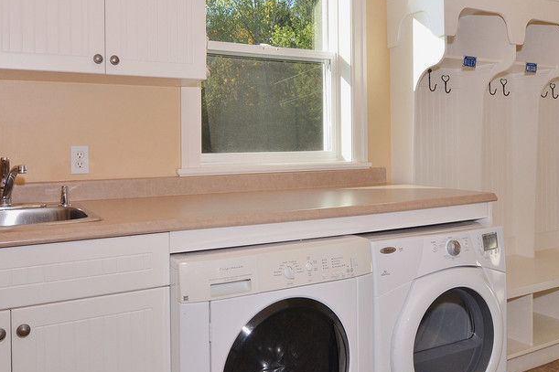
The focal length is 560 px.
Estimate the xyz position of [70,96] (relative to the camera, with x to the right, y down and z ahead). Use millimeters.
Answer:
(-795, -343, 2113)

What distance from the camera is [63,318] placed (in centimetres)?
148

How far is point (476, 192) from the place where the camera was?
2240mm

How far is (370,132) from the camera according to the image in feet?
9.22

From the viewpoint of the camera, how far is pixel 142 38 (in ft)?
6.22

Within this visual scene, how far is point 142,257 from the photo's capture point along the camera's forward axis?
157 centimetres

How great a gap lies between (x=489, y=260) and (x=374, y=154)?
0.89m

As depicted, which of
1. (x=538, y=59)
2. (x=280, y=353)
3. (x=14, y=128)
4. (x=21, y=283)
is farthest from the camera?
(x=538, y=59)

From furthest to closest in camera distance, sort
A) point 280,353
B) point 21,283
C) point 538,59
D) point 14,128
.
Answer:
point 538,59 > point 14,128 > point 280,353 > point 21,283

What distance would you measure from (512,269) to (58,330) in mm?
2397

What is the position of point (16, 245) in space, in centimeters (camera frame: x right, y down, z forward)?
(-65, 15, 141)

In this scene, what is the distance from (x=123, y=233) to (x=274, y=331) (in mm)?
538

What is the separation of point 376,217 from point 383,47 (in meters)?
1.22

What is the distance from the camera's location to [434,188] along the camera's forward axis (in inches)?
99.7

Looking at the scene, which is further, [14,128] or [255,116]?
[255,116]

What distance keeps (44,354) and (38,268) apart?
0.73 feet

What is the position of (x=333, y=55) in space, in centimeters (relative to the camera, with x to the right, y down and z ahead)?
(27, -66, 278)

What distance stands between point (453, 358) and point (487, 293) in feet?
0.89

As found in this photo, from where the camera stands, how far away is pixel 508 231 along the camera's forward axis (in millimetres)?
3353

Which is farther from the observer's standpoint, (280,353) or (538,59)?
(538,59)

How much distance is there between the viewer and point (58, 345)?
4.87 feet

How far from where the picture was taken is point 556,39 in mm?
3067

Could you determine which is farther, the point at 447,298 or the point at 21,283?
the point at 447,298
